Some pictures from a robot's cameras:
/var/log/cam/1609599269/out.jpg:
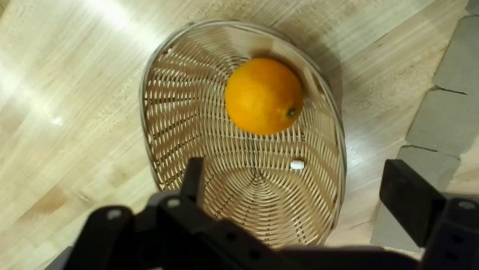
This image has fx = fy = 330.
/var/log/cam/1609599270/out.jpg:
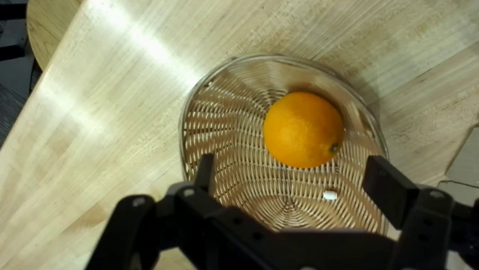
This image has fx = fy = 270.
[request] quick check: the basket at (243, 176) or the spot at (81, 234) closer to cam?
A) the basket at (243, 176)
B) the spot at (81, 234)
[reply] A
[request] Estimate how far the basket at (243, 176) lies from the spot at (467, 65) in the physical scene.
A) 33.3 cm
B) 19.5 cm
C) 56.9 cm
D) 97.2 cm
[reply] B
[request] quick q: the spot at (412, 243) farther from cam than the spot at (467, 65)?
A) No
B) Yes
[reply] A
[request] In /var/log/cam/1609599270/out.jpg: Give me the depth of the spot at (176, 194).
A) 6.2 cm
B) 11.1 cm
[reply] B
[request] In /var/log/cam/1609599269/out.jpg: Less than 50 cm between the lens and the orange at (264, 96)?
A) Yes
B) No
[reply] A
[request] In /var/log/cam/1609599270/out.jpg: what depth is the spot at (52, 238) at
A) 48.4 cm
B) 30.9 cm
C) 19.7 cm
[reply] A
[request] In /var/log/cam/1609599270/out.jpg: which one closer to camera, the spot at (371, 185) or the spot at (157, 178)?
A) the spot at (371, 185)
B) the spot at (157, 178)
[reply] A
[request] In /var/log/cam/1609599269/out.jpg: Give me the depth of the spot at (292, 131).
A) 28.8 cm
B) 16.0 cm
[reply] A
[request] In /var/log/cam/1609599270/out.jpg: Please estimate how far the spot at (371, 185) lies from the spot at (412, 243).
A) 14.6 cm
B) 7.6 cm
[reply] B
